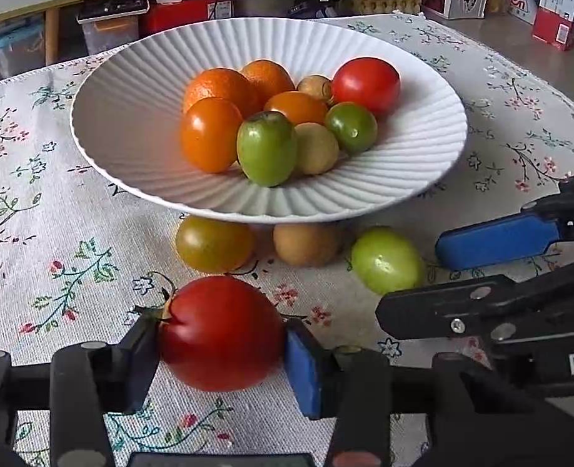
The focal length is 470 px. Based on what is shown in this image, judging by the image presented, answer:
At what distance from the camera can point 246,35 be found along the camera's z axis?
307 mm

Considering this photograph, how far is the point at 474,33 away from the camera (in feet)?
4.795

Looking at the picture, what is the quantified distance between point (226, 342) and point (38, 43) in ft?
3.842

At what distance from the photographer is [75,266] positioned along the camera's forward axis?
188mm

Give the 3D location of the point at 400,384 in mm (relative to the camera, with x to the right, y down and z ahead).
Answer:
(26, 33, 97)

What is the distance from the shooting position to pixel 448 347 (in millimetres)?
180

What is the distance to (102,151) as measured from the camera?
7.77 inches

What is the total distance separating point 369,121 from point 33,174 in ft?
0.606

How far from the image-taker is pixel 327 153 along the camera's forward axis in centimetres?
22.1

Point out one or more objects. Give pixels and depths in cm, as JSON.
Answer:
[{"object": "white ribbed plate", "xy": [122, 117], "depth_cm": 23.6}, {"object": "yellow-green tomato", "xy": [214, 243], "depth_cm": 18.6}, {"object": "red tomato", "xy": [222, 333], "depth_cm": 13.3}, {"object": "small brown fruit", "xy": [307, 243], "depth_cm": 19.4}]

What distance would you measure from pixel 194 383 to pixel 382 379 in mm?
69

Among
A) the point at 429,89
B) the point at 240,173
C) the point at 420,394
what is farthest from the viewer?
the point at 429,89

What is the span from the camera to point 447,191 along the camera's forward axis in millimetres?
250

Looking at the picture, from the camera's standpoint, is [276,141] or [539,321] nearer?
[539,321]

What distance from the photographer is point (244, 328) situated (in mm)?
135

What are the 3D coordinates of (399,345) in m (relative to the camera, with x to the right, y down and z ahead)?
(0.046, 0.045, 0.180)

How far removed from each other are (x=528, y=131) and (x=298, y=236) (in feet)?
0.732

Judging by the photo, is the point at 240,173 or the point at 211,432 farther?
the point at 240,173
